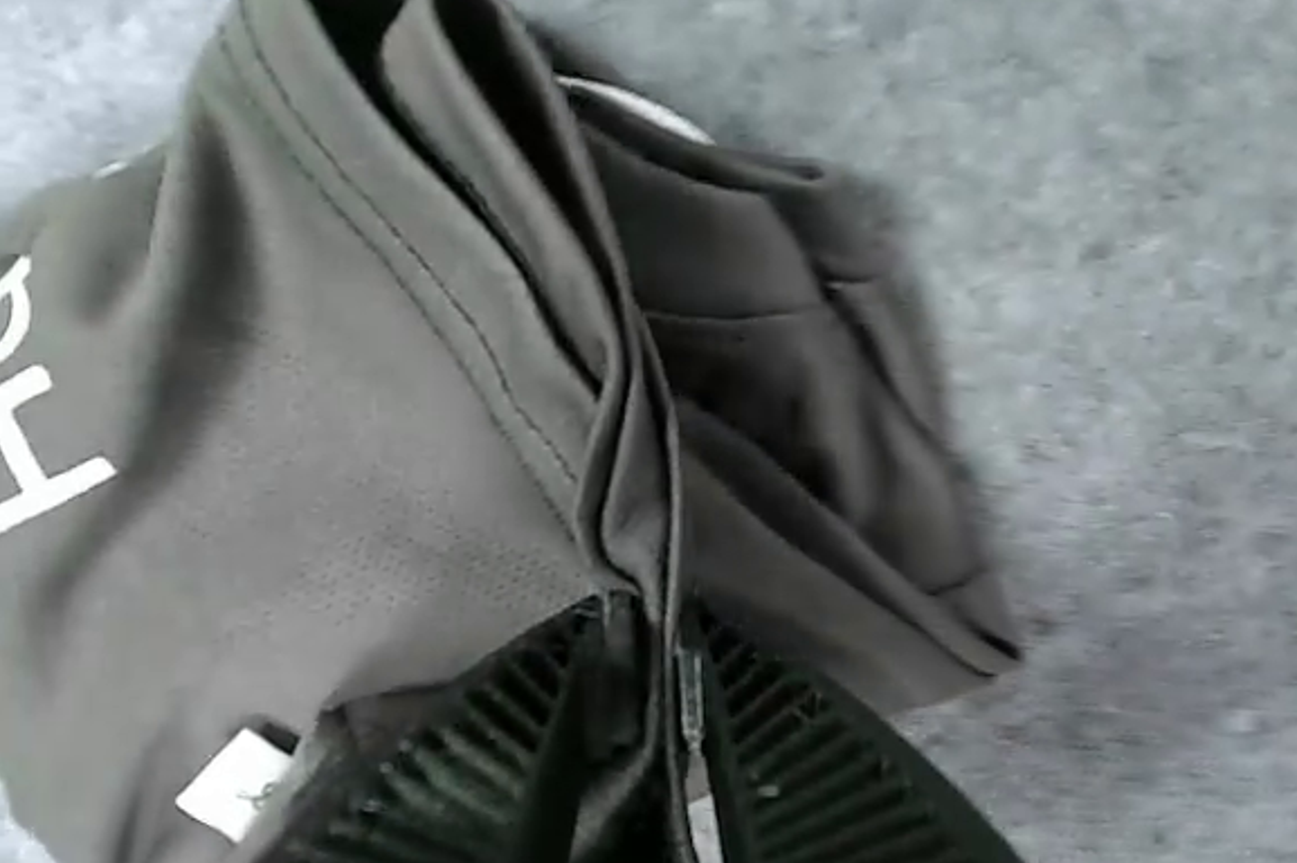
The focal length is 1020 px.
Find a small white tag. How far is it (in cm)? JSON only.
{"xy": [228, 794], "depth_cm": 20.0}
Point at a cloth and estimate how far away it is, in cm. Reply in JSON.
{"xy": [432, 351], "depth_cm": 16.8}
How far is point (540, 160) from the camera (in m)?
0.152
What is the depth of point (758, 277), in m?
0.180
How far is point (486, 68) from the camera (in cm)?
15.0
